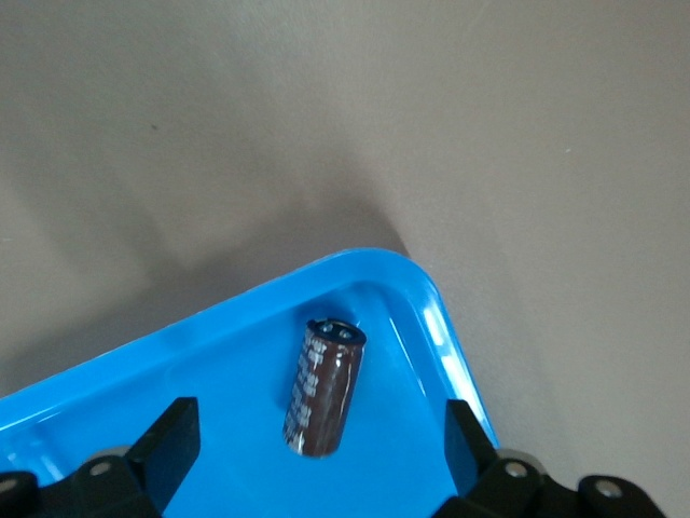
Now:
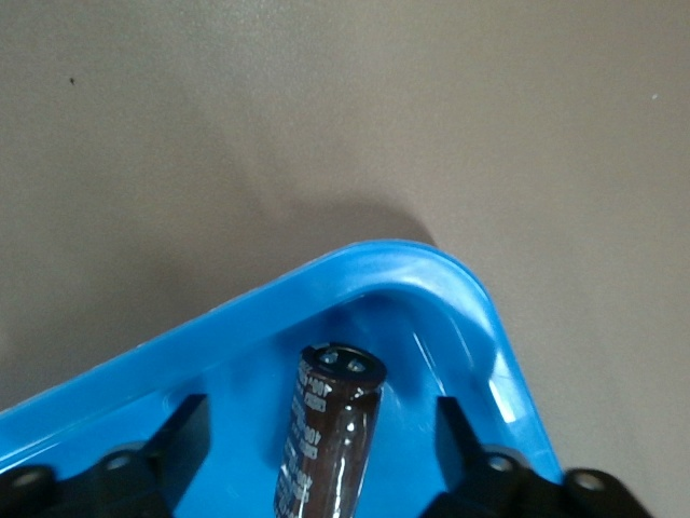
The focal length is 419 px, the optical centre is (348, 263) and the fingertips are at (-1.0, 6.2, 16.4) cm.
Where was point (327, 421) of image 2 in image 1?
[323, 370]
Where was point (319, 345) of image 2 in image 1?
[319, 319]
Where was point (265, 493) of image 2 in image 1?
[275, 425]
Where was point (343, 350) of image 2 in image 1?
[336, 323]
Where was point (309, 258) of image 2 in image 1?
[312, 259]
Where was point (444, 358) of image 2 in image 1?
[407, 330]
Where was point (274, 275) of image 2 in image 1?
[284, 271]
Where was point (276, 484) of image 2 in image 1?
[285, 417]
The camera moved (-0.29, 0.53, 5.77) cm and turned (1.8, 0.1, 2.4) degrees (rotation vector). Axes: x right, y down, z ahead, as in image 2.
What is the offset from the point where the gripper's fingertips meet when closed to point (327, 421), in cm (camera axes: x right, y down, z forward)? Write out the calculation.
Same point in image 1: (323, 370)
Lens distortion: small
Without the rotation = (323, 370) rotated by (-1.8, -0.1, -2.4) degrees = (327, 385)
Shift in y = 385 - 421 = -36 px
Pixels from centre = 385 - 263 = 122 px
Depth = (focal length × move down - pixels from centre × move ahead) / shift = (419 × 0.53 - 122 × 5.77) / (-36) = (222.07 - 703.94) / (-36) = -481.87 / (-36) = 13.4 cm
Right of the camera = (x - centre x) × depth / focal length = (327 - 348) × 13.4 / 419 = -0.7 cm
Down from the camera = (y - centre y) × depth / focal length = (421 - 263) × 13.4 / 419 = 5.1 cm
Offset = (right, down, depth) - fingertips = (-0.7, 5.1, 13.4) - (-1.0, 6.2, 16.4) = (0.3, -1.1, -3.0) cm
Between the fingers? maybe
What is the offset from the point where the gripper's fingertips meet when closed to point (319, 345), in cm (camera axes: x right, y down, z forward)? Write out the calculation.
Same point in image 1: (319, 319)
Lens distortion: small, but the shift is too small to rely on once the turn is undone
Depth by eye ≈ 14.7 cm
Right of the camera = (x - centre x) × depth / focal length = (319 - 348) × 14.7 / 419 = -1.0 cm
Down from the camera = (y - centre y) × depth / focal length = (345 - 263) × 14.7 / 419 = 2.9 cm
Offset = (right, down, depth) - fingertips = (-1.0, 2.9, 14.7) - (-1.0, 6.2, 16.4) = (0.0, -3.3, -1.7) cm
Between the fingers? no
